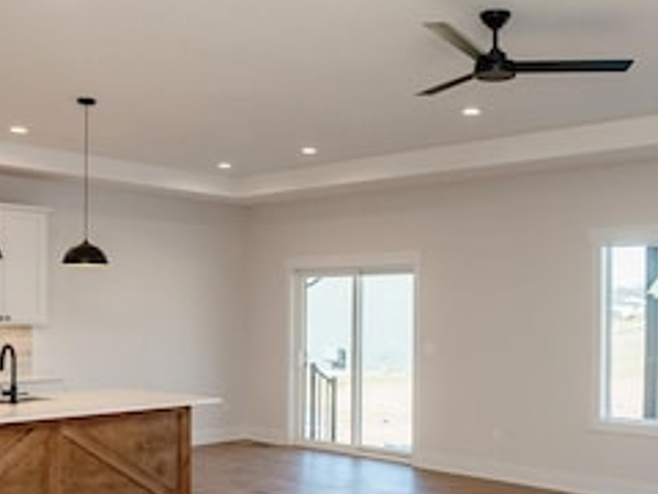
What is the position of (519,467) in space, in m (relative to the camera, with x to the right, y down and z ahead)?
(1.71, 1.97, 7.65)

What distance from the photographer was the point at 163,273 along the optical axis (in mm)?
9684

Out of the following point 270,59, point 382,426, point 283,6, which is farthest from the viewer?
point 382,426

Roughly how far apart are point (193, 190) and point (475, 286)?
3026mm

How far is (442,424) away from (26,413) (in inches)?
164

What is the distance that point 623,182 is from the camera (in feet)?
23.6

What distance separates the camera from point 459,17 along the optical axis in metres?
4.43

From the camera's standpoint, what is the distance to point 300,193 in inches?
358

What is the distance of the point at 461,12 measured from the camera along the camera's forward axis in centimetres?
436

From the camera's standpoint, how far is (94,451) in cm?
576

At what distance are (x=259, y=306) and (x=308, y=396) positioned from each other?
123 cm

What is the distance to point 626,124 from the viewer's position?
21.4 feet

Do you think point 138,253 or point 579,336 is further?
point 138,253

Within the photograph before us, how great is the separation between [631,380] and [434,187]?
2.68m

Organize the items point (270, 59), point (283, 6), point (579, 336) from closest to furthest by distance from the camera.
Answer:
1. point (283, 6)
2. point (270, 59)
3. point (579, 336)

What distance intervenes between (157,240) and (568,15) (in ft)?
20.3

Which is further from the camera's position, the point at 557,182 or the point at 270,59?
the point at 557,182

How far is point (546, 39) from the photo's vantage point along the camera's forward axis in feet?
15.6

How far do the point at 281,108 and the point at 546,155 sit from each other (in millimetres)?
2139

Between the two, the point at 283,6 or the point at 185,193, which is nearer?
the point at 283,6

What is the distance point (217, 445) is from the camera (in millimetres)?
9717

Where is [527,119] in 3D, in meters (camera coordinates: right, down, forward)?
(1.47, -0.92, 6.58)

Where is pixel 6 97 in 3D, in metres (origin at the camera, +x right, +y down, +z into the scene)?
(-2.14, -0.97, 6.24)
